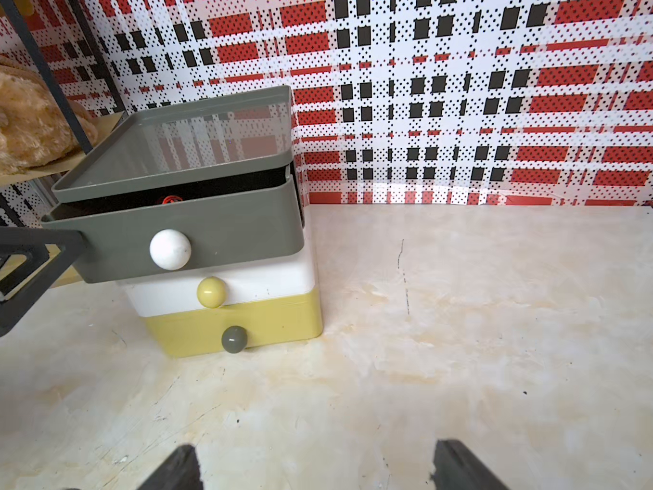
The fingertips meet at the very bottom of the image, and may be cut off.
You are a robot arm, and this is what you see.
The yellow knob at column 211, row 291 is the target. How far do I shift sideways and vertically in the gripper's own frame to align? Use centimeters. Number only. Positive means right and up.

[-10.2, -5.7]

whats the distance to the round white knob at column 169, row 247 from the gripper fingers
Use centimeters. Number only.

21.9

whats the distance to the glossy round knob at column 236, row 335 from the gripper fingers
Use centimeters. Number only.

27.9

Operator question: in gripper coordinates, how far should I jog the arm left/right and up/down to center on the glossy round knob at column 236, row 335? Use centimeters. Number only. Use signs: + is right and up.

[-9.0, -12.1]

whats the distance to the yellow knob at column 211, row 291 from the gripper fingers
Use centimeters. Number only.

24.1

